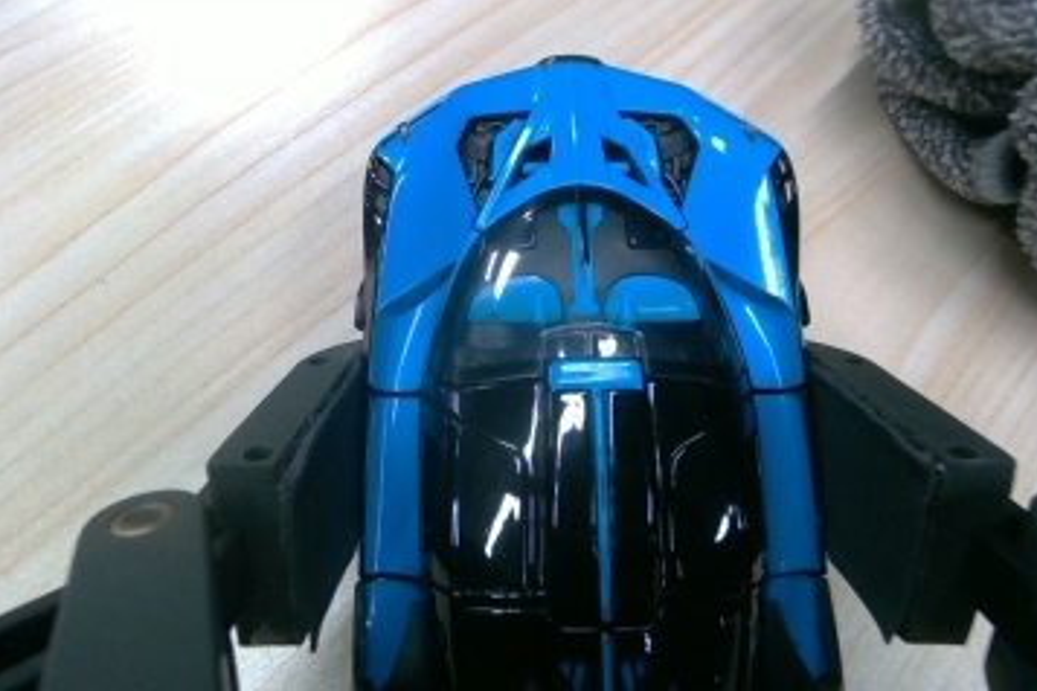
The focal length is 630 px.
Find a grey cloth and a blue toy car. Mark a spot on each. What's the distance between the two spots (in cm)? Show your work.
Grey cloth: pixel (1003, 71), depth ≈ 10.8 cm
Blue toy car: pixel (591, 555), depth ≈ 7.0 cm
Gap across the image ≈ 10.4 cm
Depth gap = 10.8 - 7.0 = 3.8 cm
Straight-line distance = sqrt(gap across the image^2 + depth gap^2) = sqrt(10.4^2 + 3.8^2) = 11.1 cm
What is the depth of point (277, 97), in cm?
14.6
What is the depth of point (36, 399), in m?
0.118
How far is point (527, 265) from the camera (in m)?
0.082
